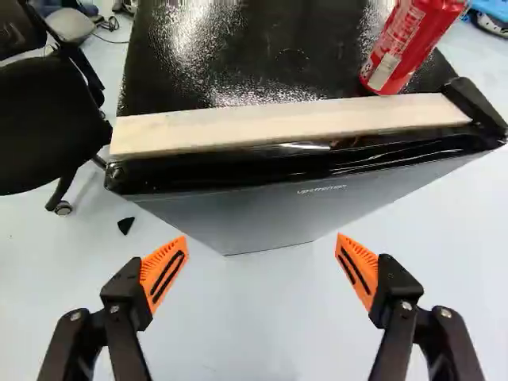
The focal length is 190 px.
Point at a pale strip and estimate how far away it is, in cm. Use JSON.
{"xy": [244, 126], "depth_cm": 20.6}
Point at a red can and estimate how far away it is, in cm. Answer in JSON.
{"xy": [417, 23], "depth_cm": 16.5}
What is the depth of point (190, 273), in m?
0.853
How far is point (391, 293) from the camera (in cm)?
11.1
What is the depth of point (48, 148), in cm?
53.3
